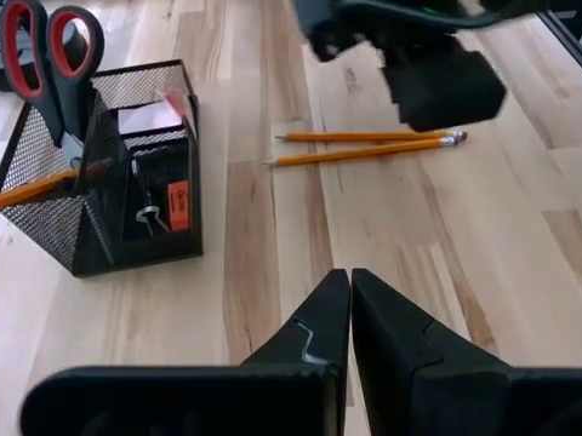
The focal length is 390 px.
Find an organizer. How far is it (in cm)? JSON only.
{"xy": [76, 222], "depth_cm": 27.3}
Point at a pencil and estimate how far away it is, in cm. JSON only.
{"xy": [367, 151], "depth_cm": 38.0}
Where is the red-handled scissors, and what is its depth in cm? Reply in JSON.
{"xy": [60, 97], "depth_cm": 27.9}
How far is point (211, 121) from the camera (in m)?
0.42
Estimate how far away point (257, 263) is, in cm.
32.0
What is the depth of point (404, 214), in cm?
34.1
